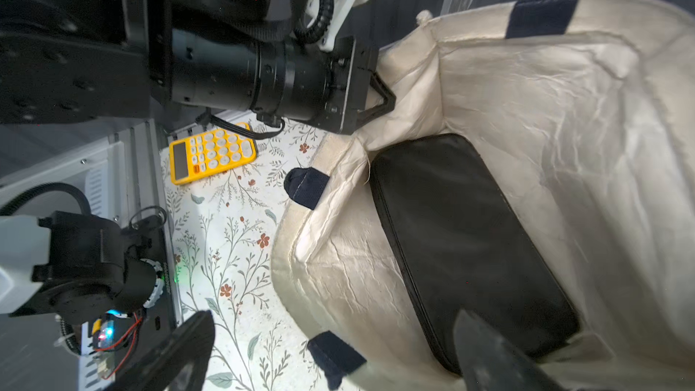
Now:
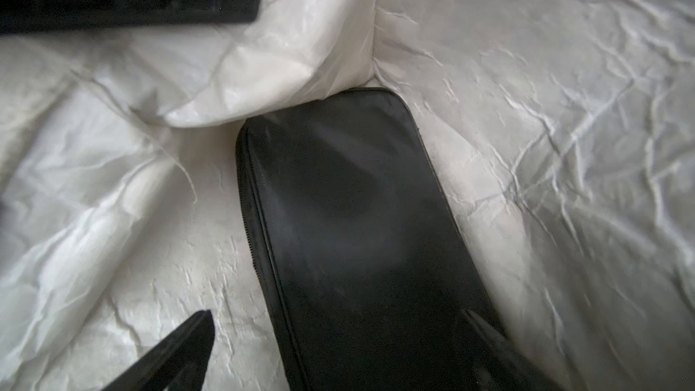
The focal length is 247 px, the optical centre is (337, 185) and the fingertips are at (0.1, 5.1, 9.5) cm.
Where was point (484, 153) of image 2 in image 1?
[522, 160]
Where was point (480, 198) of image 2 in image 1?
[527, 191]
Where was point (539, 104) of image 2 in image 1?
[538, 124]
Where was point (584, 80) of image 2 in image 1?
[551, 110]
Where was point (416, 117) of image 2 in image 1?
[477, 146]
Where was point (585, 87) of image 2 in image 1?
[553, 113]
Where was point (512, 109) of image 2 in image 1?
[527, 130]
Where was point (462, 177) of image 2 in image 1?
[512, 179]
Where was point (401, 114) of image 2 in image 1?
[465, 147]
